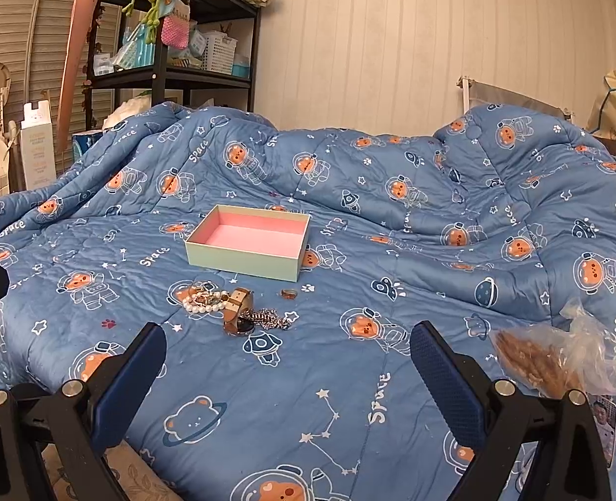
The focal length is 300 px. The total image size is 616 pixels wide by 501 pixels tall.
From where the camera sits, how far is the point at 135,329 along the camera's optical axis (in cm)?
33.4

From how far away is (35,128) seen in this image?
0.581 m

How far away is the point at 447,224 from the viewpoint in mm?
666

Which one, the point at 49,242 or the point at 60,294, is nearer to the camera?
the point at 60,294

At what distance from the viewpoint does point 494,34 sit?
3.404ft

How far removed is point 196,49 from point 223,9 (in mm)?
440

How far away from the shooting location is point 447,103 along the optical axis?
1290 mm

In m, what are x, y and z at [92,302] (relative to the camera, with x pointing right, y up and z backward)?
(-0.308, -0.080, -0.353)

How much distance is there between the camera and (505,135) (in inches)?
25.76

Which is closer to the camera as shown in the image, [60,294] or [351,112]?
[60,294]

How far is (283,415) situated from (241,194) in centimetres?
61.4

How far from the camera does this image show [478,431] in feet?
0.195

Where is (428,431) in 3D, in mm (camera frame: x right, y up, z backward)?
(128, -189, -258)

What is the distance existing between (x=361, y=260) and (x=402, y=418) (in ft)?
1.052

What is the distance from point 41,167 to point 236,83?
1.060m

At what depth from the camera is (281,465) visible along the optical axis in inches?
8.48

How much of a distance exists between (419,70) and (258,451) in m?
1.623

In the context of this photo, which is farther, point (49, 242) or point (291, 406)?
point (49, 242)

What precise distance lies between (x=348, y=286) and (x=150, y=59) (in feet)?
3.511

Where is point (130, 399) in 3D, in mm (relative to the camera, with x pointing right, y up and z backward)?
(-53, -46, -72)

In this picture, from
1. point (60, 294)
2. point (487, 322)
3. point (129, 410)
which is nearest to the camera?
point (129, 410)

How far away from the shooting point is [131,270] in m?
0.452

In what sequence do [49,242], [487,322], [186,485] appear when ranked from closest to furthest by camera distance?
[186,485] < [487,322] < [49,242]
